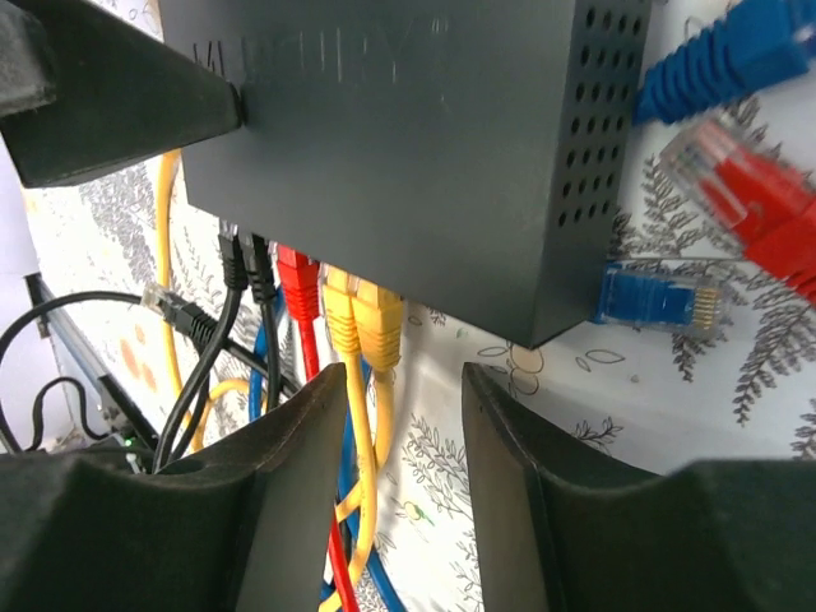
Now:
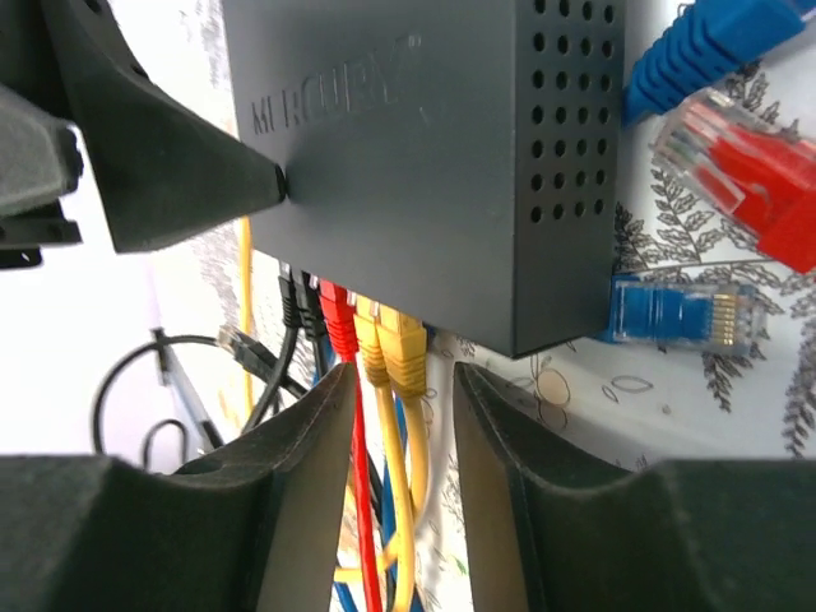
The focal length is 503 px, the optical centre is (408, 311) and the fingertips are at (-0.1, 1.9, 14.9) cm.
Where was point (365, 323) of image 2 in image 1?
[337, 294]
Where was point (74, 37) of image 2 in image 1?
out of view
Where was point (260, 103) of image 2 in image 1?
[207, 47]
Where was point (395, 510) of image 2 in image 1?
[358, 468]
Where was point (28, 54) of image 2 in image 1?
out of view
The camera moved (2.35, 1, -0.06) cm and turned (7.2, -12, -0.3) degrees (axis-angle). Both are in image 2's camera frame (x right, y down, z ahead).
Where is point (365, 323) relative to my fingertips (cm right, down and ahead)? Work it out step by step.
Same point in image 1: (337, 294)
Lens distortion: small
Corrected for the turn = (337, 294) rotated by (-7.2, 12, 0.3) degrees = (443, 357)
Shift in x = 443 − 365 = 78 px
Pixels from centre = 443 − 408 = 35 px
Depth = (focal length × move right − pixels from centre × move ahead) ÷ shift = (503 × 2.35 − 35 × (-0.06)) ÷ 78 = (1182.05 − (-2.1)) ÷ 78 = 1184.15 ÷ 78 = 15.2 cm
Right of the camera = (x − centre x) × depth ÷ focal length = (365 − 408) × 15.2 ÷ 503 = -1.3 cm
Down from the camera = (y − centre y) × depth ÷ focal length = (323 − 311) × 15.2 ÷ 503 = 0.4 cm
From the fingertips = (right, down, depth) − fingertips = (-1.3, 0.4, 15.2) − (-0.1, 1.9, 14.9) = (-1.2, -1.5, 0.3) cm
Would the fingertips close on that exact spot? maybe
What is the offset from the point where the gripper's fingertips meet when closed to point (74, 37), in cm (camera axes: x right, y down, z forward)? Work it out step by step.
Same point in image 1: out of view, so can't triangulate
Depth by eye ≈ 17.1 cm
Right of the camera ≈ -11.5 cm
Down from the camera ≈ -9.5 cm
From the fingertips = (right, down, depth) − fingertips = (-11.5, -9.5, 17.1) − (-0.1, 1.9, 14.9) = (-11.4, -11.4, 2.2) cm
Would the fingertips close on that exact spot? no
